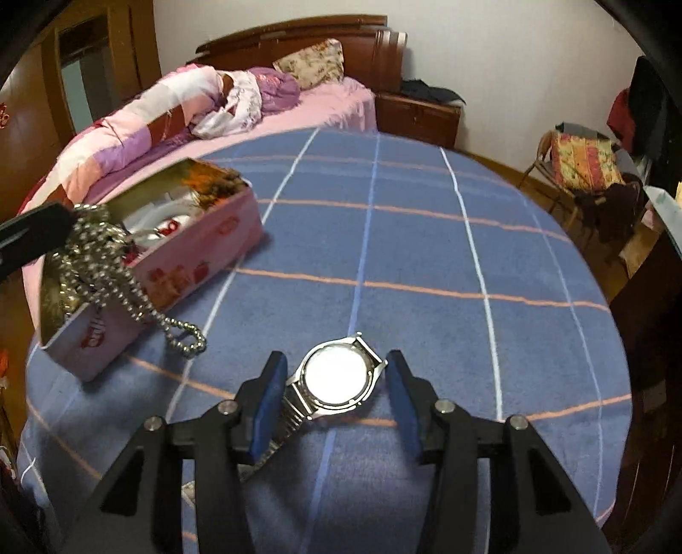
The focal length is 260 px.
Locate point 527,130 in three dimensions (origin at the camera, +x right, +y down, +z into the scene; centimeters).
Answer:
(143.7, -118.8, 123.6)

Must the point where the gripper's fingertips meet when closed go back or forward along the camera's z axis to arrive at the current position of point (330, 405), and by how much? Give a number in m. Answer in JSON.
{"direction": "back", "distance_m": 0.021}

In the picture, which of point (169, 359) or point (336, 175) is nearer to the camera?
point (169, 359)

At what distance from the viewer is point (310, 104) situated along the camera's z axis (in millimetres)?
1072

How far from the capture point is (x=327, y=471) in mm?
105

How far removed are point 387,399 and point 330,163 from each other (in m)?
0.256

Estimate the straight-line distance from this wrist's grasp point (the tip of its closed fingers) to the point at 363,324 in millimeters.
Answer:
37

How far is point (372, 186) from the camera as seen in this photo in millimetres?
247

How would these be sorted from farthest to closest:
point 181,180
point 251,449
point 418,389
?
point 181,180 > point 418,389 > point 251,449

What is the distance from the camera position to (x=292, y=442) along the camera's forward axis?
0.375 ft

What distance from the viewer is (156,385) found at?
12.9 cm

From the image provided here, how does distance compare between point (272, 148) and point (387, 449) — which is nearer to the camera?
point (387, 449)

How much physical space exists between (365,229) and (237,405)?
16.9 cm

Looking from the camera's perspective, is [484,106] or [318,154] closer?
[318,154]

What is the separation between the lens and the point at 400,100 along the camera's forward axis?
48.60 inches

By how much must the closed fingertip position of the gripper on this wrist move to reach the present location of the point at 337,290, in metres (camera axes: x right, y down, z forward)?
(0.002, -0.037, 0.043)

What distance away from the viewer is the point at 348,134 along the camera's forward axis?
1.077 ft

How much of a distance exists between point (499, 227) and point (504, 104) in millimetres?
1927

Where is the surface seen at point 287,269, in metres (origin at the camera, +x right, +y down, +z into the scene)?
(-0.032, -0.016, 0.186)

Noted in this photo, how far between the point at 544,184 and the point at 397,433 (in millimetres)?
2220

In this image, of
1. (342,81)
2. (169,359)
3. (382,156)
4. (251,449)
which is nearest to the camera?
(251,449)

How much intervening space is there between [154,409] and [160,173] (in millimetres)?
237

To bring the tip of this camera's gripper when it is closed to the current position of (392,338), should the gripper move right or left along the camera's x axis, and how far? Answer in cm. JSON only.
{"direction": "right", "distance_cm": 3.4}

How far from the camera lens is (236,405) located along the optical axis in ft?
0.249

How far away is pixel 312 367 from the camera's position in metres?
0.117

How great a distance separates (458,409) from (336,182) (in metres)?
0.237

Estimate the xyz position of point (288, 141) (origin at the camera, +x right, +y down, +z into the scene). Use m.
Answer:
(-0.061, -0.209, 0.318)
